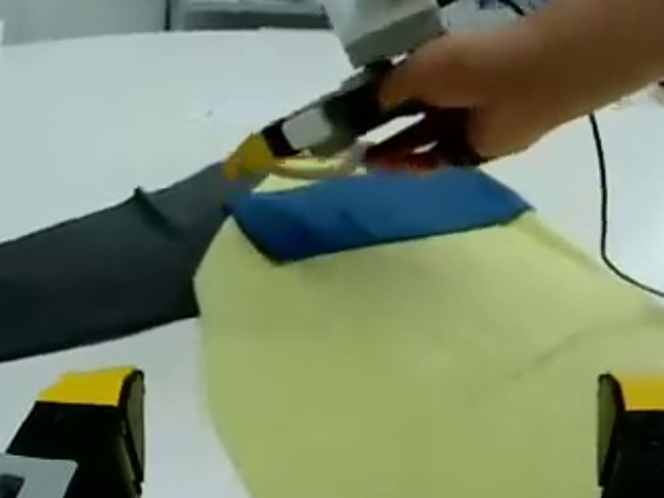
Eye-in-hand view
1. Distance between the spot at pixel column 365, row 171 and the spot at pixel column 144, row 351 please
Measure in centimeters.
~29.2 centimeters
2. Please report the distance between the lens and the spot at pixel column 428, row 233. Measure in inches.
~14.5 inches
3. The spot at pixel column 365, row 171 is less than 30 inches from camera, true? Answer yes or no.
yes
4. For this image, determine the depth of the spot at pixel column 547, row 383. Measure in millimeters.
~248 millimeters
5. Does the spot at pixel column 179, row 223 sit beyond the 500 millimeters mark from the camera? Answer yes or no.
no
